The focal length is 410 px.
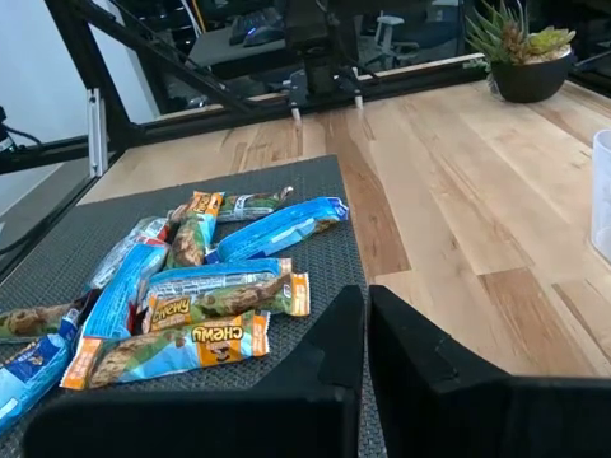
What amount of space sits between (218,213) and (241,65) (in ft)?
2.254

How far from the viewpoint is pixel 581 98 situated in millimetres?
538

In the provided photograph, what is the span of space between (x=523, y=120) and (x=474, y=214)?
0.234 m

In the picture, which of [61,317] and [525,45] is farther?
[525,45]

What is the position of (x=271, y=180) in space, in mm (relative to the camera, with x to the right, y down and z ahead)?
(-40, -59, 507)

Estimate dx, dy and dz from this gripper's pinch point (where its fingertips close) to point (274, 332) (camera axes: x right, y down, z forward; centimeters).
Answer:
(-3.5, 5.2, 17.9)

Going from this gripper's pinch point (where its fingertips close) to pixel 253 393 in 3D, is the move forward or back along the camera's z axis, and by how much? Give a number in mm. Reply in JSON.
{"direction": "back", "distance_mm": 73}

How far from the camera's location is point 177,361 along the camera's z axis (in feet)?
0.894

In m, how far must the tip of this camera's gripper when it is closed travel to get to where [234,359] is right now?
0.182

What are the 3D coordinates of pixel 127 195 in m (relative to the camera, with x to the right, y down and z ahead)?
(-0.230, -0.044, 0.546)

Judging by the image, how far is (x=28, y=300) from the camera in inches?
15.03

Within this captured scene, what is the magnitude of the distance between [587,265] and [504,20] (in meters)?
0.389

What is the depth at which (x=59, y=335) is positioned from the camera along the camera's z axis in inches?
11.81

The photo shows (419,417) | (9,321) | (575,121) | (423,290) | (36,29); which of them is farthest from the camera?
(36,29)

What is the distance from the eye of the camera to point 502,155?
44.7 centimetres

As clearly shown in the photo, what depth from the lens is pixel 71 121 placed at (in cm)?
272.1

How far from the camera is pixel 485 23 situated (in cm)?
54.0

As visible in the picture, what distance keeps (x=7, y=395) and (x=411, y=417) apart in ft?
0.978

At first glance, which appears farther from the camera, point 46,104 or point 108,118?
point 46,104

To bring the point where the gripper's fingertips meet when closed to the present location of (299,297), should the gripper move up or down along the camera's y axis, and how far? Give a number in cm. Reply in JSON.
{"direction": "down", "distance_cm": 3.0}

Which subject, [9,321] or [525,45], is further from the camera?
[525,45]

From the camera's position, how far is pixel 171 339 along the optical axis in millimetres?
277

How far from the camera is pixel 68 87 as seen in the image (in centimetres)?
271.7

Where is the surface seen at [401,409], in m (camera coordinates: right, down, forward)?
(0.017, 0.031, 0.071)

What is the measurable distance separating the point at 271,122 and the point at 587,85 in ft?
1.541

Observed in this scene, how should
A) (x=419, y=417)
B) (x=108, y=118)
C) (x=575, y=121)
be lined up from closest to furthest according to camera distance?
(x=419, y=417), (x=575, y=121), (x=108, y=118)

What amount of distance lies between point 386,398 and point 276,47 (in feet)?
3.348
